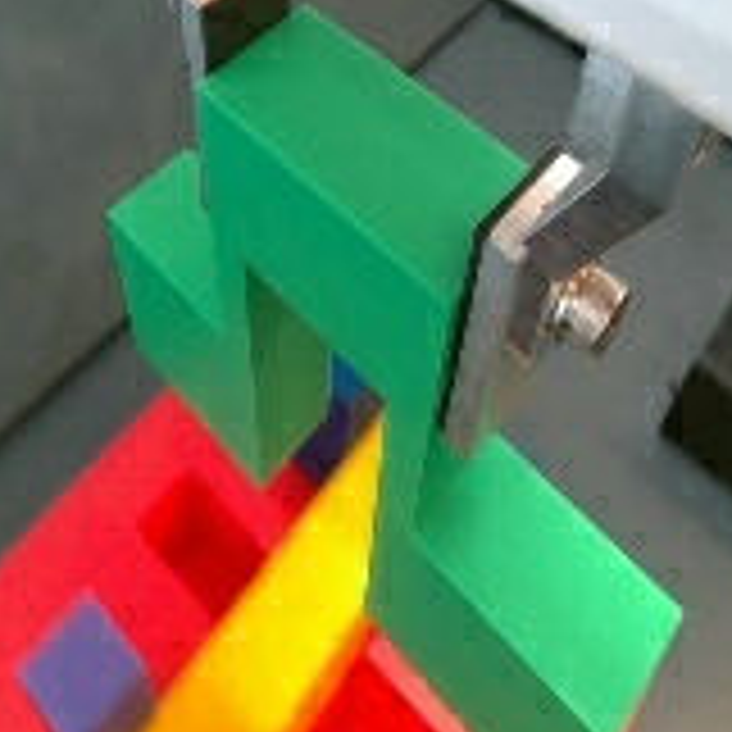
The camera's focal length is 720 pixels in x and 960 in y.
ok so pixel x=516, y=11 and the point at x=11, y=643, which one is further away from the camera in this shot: pixel x=516, y=11
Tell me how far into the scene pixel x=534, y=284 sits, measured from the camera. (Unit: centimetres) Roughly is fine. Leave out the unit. 11
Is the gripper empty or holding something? Holding something
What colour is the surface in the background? Dark grey
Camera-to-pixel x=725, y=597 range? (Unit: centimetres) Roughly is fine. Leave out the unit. 38
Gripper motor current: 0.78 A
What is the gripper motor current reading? The gripper motor current is 0.78 A.
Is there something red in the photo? Yes, there is
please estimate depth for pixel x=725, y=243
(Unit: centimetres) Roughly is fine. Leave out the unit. 52
